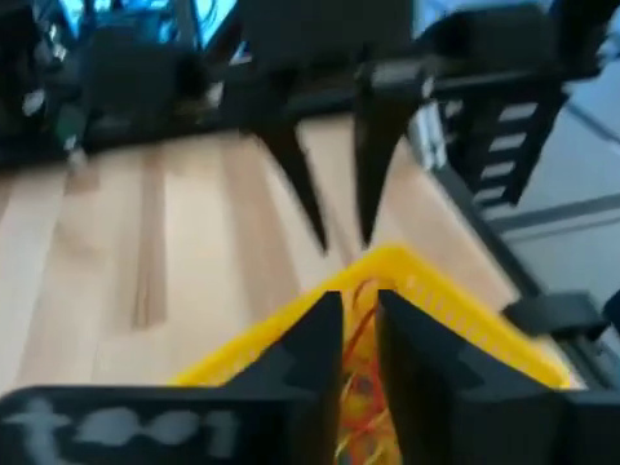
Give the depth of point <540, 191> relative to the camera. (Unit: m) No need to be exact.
It's roughly 1.57m from the lens.
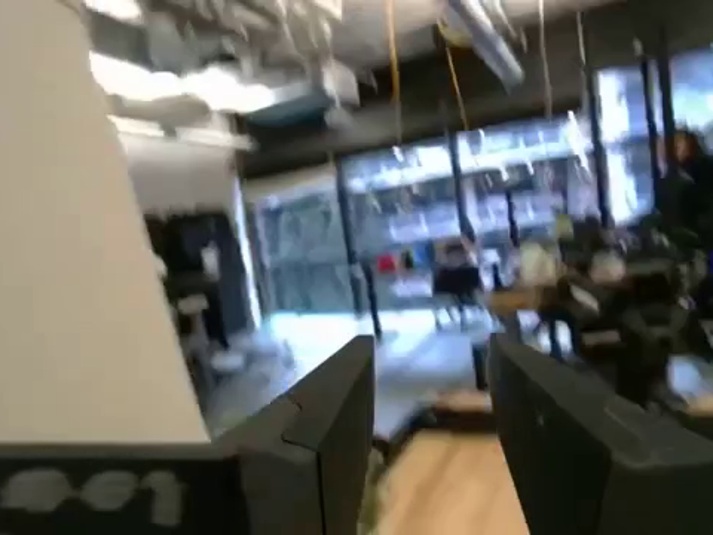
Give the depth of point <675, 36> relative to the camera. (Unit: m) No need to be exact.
It's roughly 3.57m from the lens.
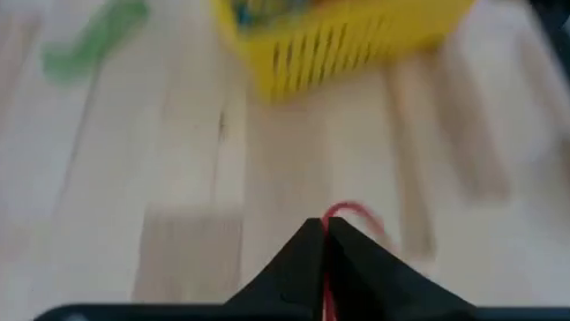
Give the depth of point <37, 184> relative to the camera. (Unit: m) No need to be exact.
It's roughly 0.19m from the lens.
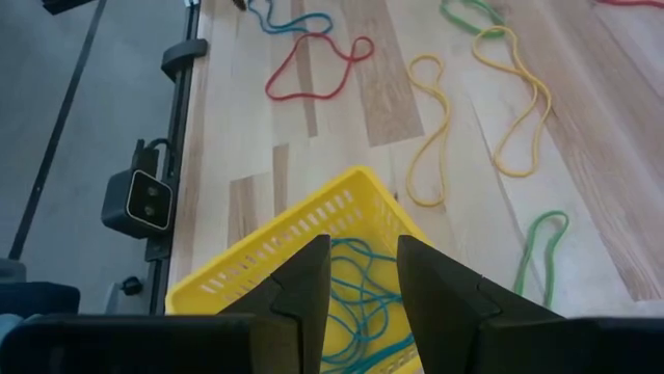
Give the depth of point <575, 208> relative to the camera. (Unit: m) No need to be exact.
It's roughly 0.22m from the lens.
